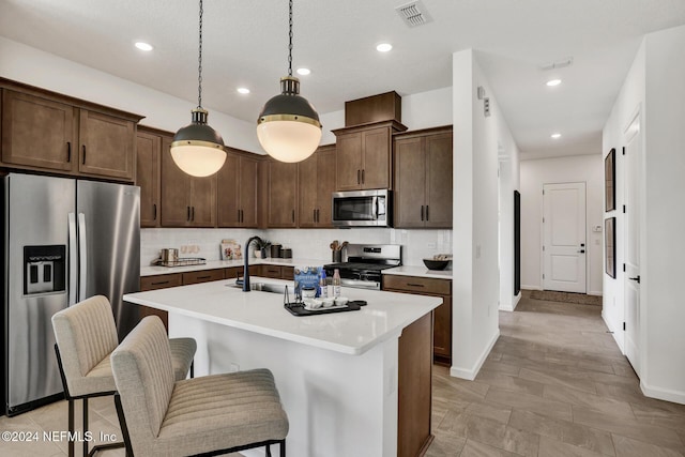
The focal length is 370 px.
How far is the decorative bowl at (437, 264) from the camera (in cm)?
384.4
